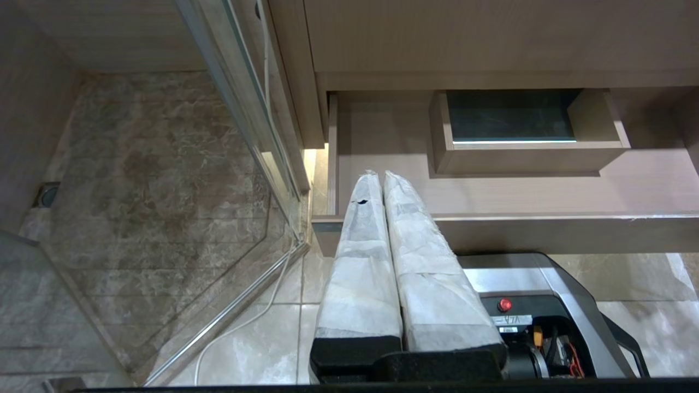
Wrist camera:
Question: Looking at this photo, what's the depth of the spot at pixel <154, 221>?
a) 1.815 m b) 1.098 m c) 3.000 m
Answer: b) 1.098 m

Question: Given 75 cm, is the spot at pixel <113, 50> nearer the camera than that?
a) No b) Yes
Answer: a) No

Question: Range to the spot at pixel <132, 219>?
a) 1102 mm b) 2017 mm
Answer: a) 1102 mm

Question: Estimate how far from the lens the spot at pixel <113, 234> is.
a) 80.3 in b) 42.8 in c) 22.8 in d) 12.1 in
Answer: b) 42.8 in

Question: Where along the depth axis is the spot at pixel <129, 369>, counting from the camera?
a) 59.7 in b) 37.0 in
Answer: b) 37.0 in

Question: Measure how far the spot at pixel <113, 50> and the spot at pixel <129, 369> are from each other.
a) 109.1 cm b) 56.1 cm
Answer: a) 109.1 cm

